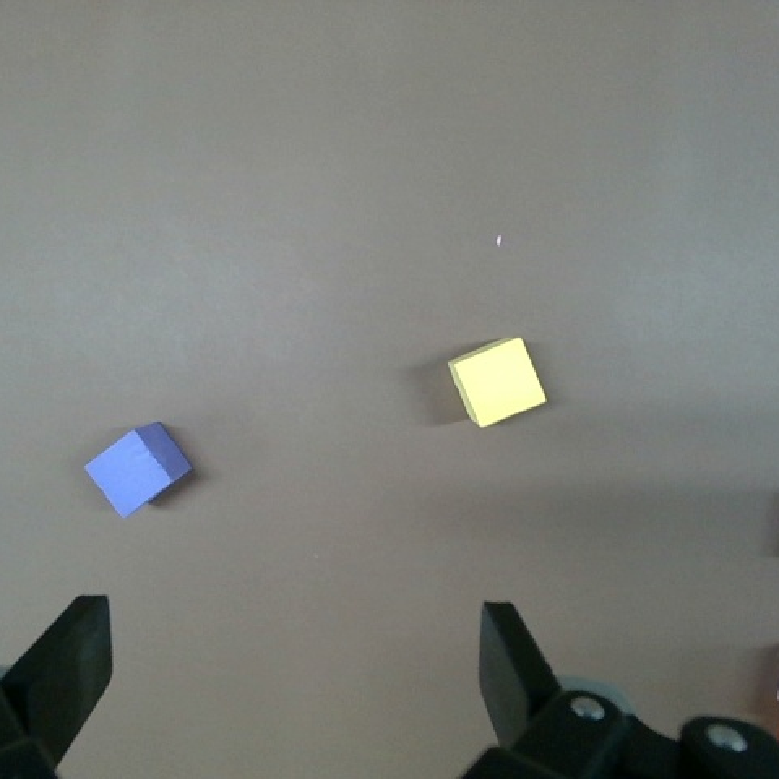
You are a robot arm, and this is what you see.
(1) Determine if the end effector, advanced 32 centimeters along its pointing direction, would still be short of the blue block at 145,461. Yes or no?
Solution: yes
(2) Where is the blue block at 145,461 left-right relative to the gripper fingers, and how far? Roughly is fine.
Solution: 16 centimeters left
